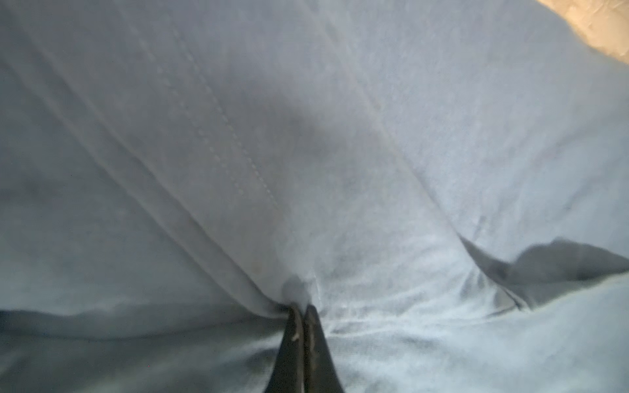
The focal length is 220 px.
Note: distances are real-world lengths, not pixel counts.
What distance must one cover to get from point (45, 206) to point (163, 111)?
0.05m

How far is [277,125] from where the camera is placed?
0.286 ft

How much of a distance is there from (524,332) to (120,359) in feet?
0.63

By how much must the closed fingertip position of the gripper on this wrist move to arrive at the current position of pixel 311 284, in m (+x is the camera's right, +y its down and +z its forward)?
(0.005, -0.011, 0.006)

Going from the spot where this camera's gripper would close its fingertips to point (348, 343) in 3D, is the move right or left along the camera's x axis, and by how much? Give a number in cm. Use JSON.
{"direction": "right", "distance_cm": 2.3}

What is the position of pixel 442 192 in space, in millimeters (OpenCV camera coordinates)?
(67, 1, 105)

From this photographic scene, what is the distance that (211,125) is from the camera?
0.08 metres

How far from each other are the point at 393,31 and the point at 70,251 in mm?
142

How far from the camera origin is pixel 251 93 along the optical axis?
8.3 centimetres

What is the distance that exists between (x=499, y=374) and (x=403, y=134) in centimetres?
13.9

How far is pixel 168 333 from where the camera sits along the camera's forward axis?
9.0 cm

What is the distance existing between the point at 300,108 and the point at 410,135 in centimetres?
5.1

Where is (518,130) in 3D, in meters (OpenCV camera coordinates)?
(0.111, -0.029, 0.113)

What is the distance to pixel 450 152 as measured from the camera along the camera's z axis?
10.4 centimetres

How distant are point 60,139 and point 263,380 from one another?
116 mm

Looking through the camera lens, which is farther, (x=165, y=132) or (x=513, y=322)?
(x=513, y=322)

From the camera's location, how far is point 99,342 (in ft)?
0.27

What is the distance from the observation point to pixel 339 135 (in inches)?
3.60

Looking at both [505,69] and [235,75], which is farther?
[505,69]

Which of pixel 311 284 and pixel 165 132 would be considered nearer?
pixel 165 132

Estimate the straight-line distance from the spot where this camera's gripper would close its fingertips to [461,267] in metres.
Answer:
0.08

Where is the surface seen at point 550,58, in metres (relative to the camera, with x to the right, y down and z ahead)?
(0.130, -0.064, 0.115)

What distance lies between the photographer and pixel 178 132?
79mm

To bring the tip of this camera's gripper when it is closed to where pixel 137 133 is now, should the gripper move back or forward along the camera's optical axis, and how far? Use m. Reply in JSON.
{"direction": "back", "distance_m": 0.018}

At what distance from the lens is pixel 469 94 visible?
4.08 inches
